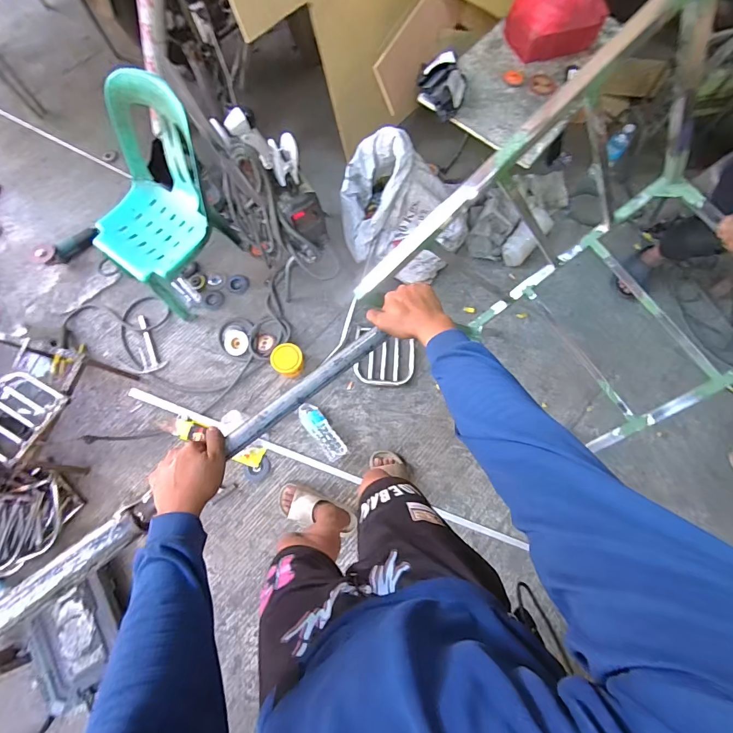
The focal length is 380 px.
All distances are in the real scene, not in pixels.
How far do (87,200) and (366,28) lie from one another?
4.827 ft

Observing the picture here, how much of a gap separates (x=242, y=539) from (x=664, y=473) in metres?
1.552

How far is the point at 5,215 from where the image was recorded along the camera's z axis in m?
1.789

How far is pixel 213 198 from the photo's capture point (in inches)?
65.36

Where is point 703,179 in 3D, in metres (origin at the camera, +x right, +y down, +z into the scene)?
(1.233, -0.683, 1.407)

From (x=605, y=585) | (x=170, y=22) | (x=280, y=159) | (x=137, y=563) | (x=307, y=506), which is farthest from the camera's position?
(x=170, y=22)

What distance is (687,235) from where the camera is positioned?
4.321ft

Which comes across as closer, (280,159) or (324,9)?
(280,159)

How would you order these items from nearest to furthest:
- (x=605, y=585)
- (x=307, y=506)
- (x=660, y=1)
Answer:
1. (x=605, y=585)
2. (x=660, y=1)
3. (x=307, y=506)

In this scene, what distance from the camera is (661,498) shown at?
4.487 feet

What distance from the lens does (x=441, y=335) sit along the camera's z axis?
21.04 inches

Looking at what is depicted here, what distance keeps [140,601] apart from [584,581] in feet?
1.394

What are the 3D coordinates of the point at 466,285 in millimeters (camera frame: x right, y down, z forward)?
(429, -347, 1654)

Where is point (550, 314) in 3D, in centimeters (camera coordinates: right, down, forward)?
(76.6, -21.5, 159.8)

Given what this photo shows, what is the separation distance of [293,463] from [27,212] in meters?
1.722

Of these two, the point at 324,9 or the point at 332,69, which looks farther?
the point at 332,69

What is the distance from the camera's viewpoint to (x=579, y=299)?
1.602m

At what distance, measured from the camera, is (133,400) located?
1.517 m

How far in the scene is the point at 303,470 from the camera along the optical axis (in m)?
1.441

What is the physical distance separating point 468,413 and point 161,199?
1.536m

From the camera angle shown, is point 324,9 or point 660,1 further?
point 324,9

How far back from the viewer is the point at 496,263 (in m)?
1.663

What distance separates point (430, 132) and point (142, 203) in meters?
1.207
